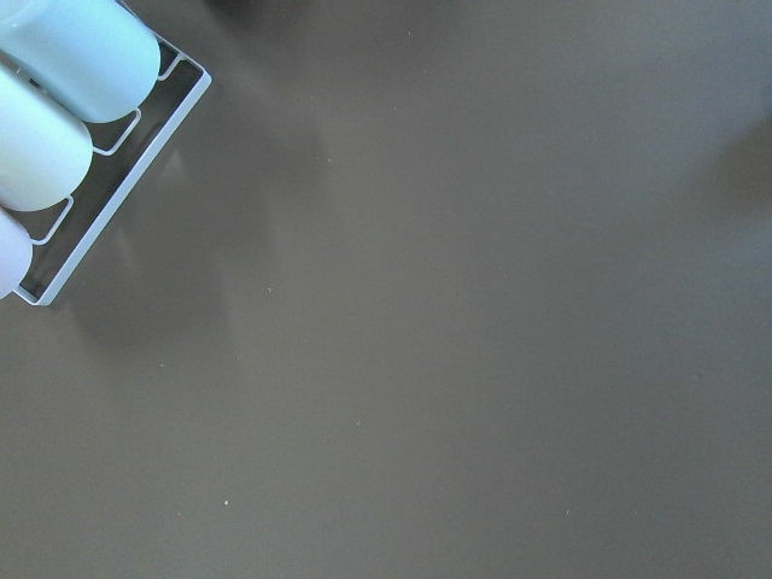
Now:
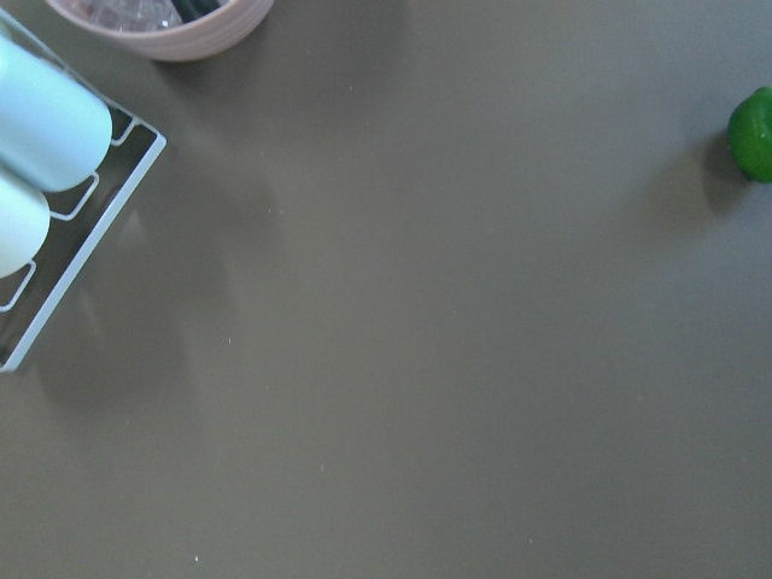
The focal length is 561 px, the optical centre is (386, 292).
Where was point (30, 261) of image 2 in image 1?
[68, 196]
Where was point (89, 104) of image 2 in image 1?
[140, 35]
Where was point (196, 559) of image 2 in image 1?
[225, 502]
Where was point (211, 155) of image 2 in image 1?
[258, 96]
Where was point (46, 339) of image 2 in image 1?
[82, 276]
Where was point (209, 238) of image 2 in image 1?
[251, 183]
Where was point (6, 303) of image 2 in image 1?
[42, 237]
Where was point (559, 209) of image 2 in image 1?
[621, 176]
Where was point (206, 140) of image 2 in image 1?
[253, 80]
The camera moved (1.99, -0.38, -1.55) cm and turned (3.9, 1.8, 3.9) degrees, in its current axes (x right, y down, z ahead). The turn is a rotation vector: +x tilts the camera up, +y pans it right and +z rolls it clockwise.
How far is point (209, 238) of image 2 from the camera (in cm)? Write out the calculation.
In image 1: (251, 183)
Lens distortion: small
Without the rotation = (251, 183) rotated by (-3.9, -1.8, -3.9) degrees = (228, 231)
Shift in x = 228 - 209 = 19 px
Pixels from centre = 228 - 386 = -158 px
Depth = (focal length * move right - pixels from centre * move ahead) / shift = (561 * 1.99 - (-158) * (-1.55)) / 19 = (1116.39 - 244.9) / 19 = 871.49 / 19 = 45.9 cm
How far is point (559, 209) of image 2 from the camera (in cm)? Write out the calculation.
In image 1: (621, 176)
Lens distortion: small
Without the rotation = (621, 176) rotated by (-3.9, -1.8, -3.9) degrees = (591, 202)
Shift in x = 591 - 559 = 32 px
Pixels from centre = 591 - 386 = 205 px
Depth = (focal length * move right - pixels from centre * move ahead) / shift = (561 * 1.99 - 205 * (-1.55)) / 32 = (1116.39 - (-317.75)) / 32 = 1434.14 / 32 = 44.8 cm
